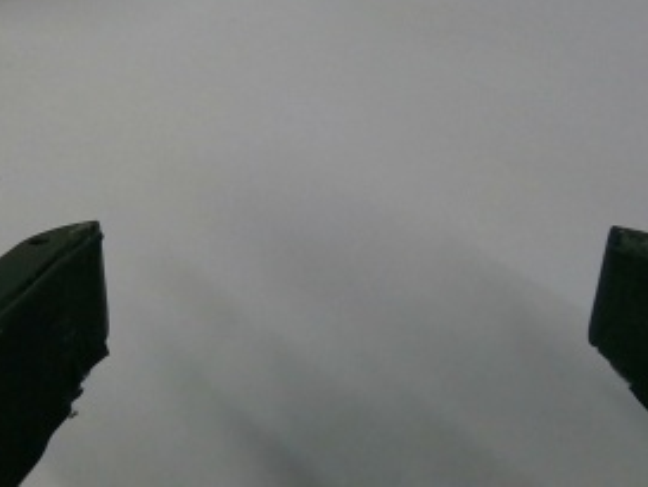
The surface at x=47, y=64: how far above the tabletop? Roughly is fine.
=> Around 0 cm
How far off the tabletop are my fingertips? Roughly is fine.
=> Around 4 cm
